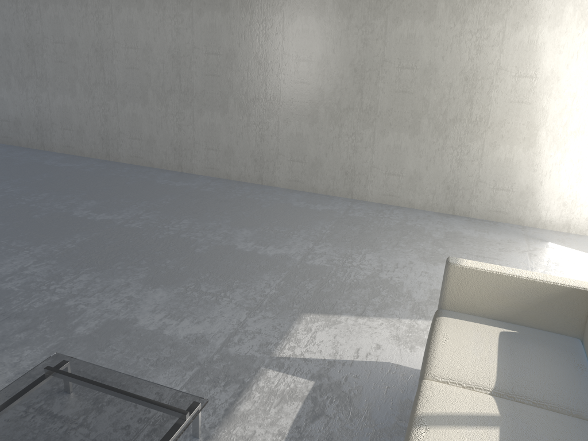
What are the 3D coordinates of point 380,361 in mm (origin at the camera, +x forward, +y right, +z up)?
(2550, 436, -706)

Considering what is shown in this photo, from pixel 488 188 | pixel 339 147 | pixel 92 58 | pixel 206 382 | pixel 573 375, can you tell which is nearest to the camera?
pixel 573 375

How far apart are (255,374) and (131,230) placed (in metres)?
2.07

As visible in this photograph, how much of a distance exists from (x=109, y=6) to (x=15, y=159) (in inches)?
81.5

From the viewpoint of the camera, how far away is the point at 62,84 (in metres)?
6.03

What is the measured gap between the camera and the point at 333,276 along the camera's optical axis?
345 centimetres

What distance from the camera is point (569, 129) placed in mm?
4329

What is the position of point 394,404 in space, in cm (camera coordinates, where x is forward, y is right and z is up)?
(225, 45, -81)

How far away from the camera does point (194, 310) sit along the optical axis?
291 centimetres

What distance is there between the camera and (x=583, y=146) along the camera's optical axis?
433 centimetres

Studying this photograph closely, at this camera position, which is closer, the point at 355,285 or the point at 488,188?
the point at 355,285

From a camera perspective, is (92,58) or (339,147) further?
(92,58)

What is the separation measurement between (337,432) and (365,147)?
3.36 metres

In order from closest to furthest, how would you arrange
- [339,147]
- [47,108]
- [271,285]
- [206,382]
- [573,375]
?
1. [573,375]
2. [206,382]
3. [271,285]
4. [339,147]
5. [47,108]

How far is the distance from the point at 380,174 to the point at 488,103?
117 centimetres

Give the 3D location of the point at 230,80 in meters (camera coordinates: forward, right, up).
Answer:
(5.28, -0.66, 1.45)

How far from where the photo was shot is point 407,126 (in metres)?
4.79

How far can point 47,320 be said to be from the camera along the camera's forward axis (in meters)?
2.73

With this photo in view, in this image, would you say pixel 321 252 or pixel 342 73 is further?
pixel 342 73

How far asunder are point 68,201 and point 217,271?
2.00 metres

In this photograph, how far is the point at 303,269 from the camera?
3532 millimetres

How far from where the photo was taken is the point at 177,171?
19.1ft

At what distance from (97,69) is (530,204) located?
481 centimetres
